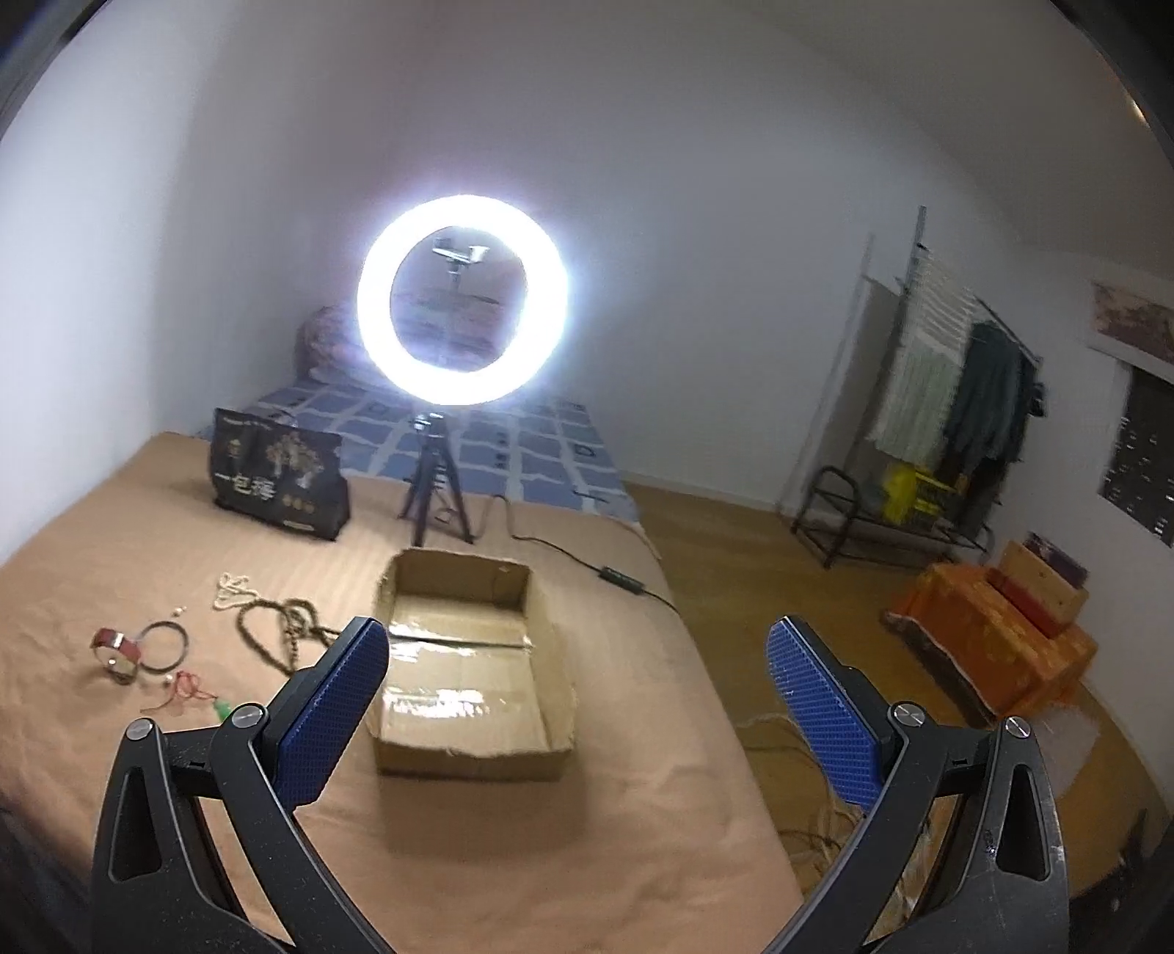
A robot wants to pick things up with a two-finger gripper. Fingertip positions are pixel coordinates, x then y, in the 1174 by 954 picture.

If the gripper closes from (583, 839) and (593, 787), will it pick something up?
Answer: No

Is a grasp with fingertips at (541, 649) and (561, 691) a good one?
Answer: No

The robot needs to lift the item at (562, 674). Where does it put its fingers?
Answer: [[519, 657], [581, 680]]

